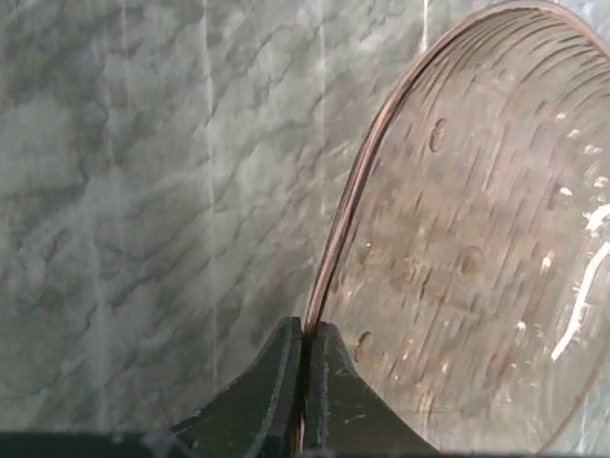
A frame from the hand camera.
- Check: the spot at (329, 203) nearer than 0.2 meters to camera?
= yes
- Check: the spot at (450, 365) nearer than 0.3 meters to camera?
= yes
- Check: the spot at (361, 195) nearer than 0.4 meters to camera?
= yes
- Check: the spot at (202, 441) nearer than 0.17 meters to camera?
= yes
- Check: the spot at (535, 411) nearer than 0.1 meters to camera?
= no
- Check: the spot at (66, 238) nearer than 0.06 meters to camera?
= no
